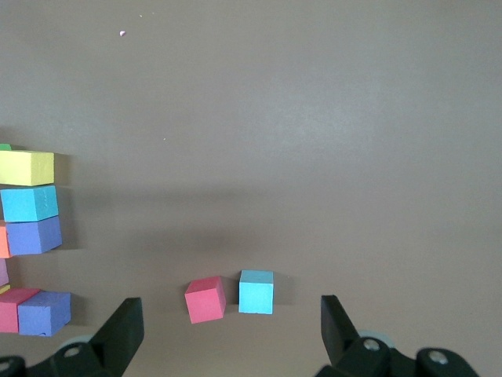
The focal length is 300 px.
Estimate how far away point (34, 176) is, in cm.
53.3
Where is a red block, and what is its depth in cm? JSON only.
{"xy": [205, 298], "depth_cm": 54.9}
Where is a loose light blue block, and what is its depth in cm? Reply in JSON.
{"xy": [256, 291], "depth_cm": 54.6}
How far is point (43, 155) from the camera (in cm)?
55.3
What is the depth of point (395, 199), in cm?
57.0
